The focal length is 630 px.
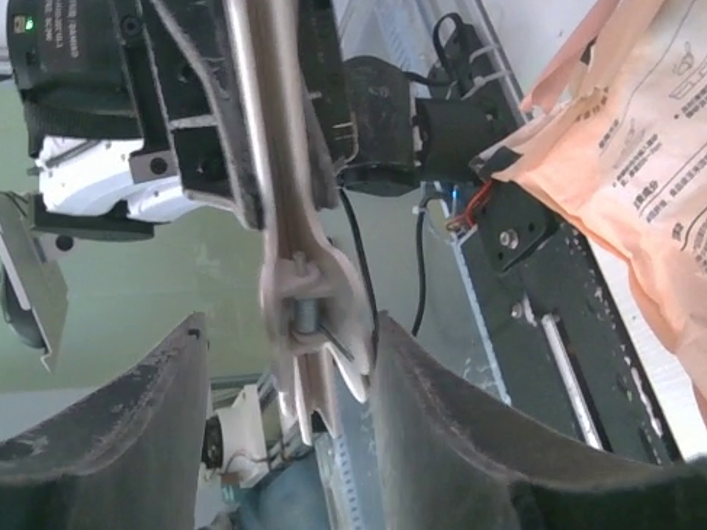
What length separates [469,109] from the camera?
1.538ft

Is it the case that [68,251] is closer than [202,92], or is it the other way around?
[202,92]

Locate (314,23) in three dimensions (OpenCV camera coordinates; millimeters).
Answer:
(-13, -76, 196)

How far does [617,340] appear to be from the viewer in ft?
1.278

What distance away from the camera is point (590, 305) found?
410 millimetres

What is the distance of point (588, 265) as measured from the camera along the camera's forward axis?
41.0 cm

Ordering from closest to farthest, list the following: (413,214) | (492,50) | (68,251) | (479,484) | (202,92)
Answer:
(479,484) < (202,92) < (492,50) < (413,214) < (68,251)

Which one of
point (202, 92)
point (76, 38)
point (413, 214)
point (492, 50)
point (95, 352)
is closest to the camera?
point (202, 92)

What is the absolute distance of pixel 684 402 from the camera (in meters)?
0.352

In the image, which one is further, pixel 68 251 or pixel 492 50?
pixel 68 251

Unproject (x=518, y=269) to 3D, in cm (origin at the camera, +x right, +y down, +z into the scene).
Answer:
(11.9, 0.3, 47.0)

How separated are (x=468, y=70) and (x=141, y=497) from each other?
47.6cm

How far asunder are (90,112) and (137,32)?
9.7 cm

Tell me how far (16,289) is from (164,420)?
0.588 meters

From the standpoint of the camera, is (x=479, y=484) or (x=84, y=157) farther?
(x=84, y=157)

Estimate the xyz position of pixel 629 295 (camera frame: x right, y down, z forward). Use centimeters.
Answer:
(16.1, 1.8, 38.3)

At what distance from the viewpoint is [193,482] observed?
0.127 metres

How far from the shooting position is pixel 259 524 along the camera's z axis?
1083 mm

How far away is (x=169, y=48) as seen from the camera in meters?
0.185

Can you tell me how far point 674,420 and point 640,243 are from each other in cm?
10.3

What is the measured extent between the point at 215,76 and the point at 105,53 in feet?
0.442

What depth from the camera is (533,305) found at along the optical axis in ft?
1.500

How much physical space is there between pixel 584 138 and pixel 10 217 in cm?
60.2
